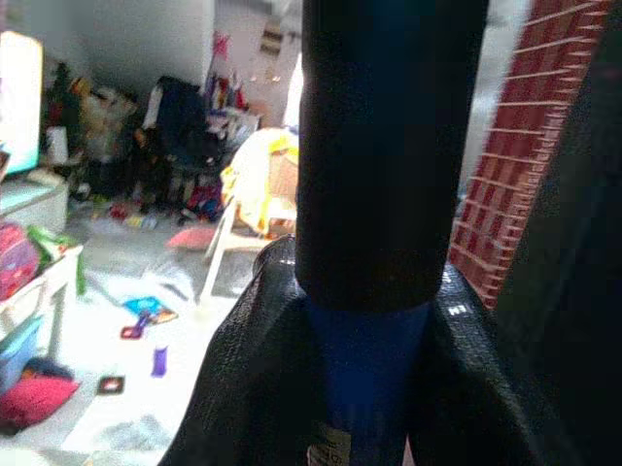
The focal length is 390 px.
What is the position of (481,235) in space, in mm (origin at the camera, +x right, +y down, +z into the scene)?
(333, 15, 780)

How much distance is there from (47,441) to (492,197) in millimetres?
1219

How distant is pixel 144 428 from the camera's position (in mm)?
1120

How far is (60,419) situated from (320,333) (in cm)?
133.5

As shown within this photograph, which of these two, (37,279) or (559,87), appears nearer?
(559,87)

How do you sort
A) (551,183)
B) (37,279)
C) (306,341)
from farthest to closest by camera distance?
(37,279)
(551,183)
(306,341)

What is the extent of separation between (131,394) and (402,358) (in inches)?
54.69

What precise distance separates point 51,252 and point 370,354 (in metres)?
1.270

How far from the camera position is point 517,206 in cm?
70.3

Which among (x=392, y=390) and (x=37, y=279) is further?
(x=37, y=279)

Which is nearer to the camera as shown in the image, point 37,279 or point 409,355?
point 409,355

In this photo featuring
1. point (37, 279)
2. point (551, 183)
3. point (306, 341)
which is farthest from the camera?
point (37, 279)

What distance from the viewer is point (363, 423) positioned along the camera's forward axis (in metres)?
0.067

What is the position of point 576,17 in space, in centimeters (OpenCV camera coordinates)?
(45.0, -35.7, 68.0)

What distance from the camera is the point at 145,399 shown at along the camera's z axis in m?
1.219

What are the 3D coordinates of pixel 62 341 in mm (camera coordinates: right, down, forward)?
(-778, 354, 1238)

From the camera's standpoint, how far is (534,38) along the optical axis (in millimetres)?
774

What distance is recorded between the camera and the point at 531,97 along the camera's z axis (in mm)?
740

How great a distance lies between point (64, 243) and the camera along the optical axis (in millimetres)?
1181

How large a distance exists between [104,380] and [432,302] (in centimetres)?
145.0

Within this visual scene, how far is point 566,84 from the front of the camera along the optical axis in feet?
2.200

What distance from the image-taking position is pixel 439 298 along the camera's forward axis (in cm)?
6.5

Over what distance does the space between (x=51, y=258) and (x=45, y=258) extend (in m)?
0.013
